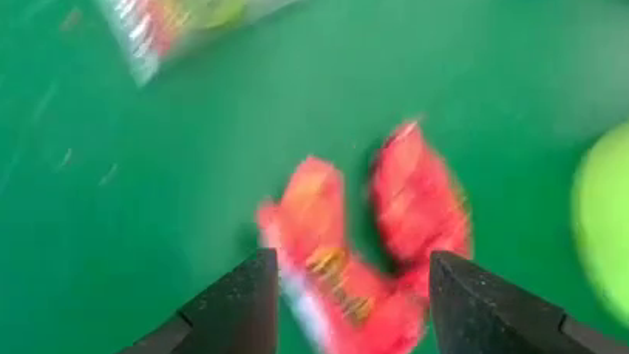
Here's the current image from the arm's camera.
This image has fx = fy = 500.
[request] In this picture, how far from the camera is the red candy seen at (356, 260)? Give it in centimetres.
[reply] about 17.6 cm
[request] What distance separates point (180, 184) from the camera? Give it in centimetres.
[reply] about 17.3 cm
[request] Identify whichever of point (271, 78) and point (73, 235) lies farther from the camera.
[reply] point (271, 78)
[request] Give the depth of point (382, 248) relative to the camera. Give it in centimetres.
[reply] about 19.6 cm
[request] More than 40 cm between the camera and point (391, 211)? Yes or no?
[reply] no
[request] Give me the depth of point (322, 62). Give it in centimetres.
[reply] about 20.5 cm
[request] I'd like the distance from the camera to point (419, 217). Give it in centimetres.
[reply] about 18.4 cm
